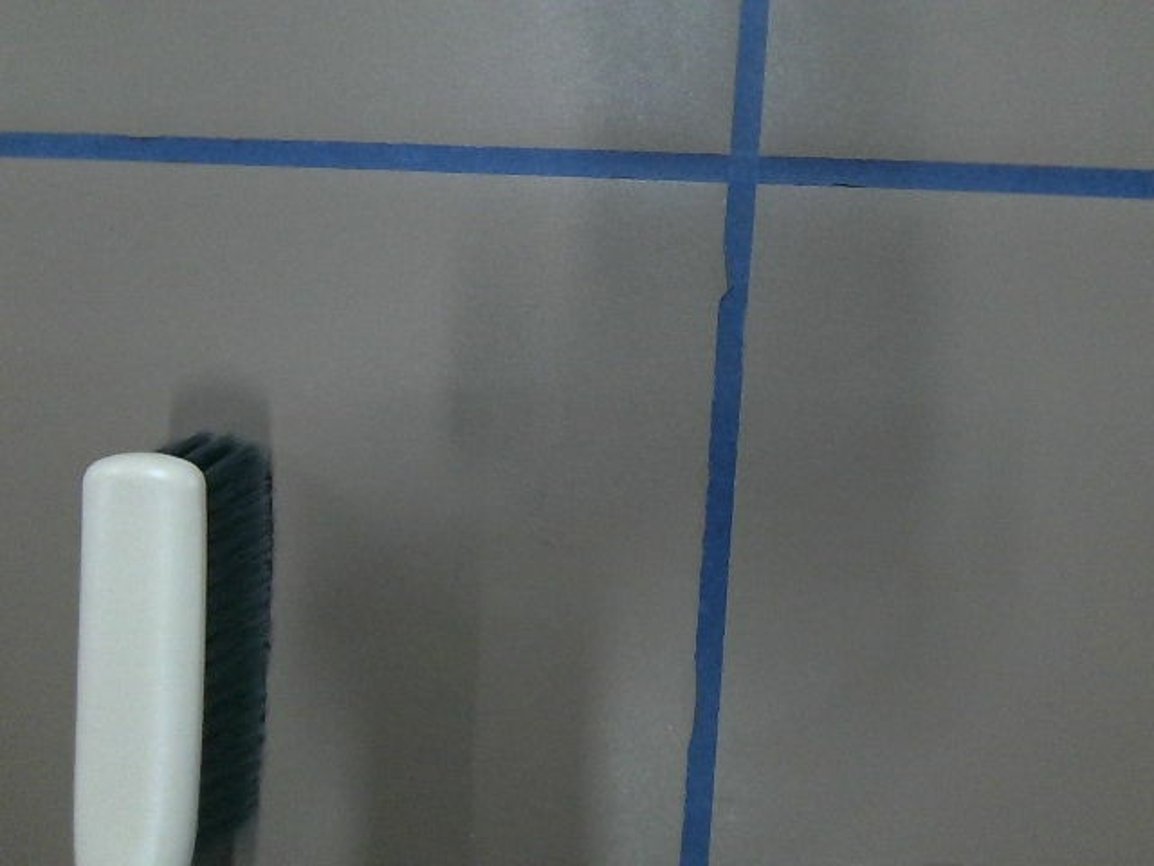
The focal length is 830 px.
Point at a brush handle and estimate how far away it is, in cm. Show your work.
Pixel: (141, 527)
Edge pixels: (79, 658), (202, 661)
Apparent size = √((202 − 79)² + (661 − 658)²) = 123 px
True size ≈ 3.8 cm
Distance = focal length × true size ÷ apparent size = 830 × 3.8 ÷ 123 = 25.6 cm
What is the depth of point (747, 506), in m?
0.298
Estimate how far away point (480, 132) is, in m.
0.304
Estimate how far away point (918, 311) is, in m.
0.293
